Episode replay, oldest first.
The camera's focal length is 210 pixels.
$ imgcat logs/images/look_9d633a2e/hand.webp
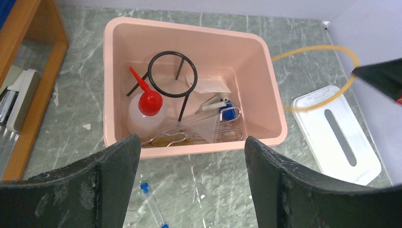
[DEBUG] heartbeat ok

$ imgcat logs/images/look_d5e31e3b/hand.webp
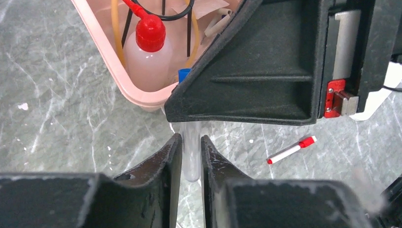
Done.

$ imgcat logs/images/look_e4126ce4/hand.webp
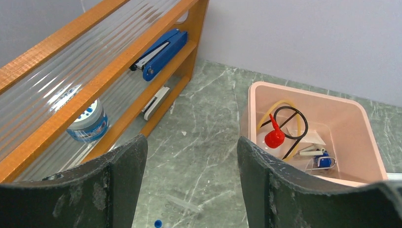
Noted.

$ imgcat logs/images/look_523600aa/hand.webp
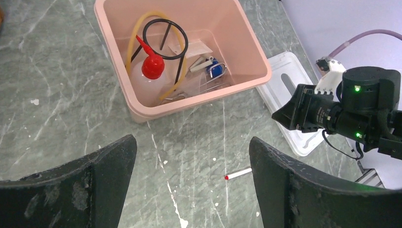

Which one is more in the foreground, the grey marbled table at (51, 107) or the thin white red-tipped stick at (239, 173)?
grey marbled table
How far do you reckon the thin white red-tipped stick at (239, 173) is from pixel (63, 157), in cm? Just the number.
35.4
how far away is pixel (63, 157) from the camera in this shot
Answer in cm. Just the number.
36.7
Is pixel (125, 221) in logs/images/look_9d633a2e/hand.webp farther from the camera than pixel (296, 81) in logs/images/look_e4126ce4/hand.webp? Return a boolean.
false
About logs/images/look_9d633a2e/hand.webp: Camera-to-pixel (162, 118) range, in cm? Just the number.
34.5
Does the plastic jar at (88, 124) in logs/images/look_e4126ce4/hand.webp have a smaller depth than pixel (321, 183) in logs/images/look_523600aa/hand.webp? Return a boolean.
false
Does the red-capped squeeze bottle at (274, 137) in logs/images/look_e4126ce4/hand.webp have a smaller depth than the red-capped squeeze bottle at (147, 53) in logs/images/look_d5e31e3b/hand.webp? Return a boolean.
false
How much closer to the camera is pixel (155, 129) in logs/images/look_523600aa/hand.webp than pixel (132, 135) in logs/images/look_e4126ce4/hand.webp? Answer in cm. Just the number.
7.4
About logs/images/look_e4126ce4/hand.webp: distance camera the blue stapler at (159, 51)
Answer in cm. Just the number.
42.9
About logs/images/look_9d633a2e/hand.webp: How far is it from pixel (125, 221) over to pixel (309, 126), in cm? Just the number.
49.2
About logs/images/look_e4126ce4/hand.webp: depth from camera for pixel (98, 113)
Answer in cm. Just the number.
31.6
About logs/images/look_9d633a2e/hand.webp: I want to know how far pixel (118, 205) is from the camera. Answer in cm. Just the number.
11.0
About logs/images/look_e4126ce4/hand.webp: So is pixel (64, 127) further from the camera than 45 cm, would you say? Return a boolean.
false
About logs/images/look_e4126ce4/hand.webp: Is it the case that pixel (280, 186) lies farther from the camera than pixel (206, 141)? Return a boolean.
false
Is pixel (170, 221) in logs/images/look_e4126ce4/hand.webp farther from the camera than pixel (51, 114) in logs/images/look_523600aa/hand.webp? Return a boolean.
true
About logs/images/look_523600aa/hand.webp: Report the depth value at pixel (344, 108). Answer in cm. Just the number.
35.7
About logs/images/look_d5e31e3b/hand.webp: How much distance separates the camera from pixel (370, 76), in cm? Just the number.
8.9
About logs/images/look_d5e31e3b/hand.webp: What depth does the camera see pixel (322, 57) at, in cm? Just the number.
9.0
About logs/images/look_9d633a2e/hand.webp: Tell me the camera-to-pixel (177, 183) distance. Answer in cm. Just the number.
41.9
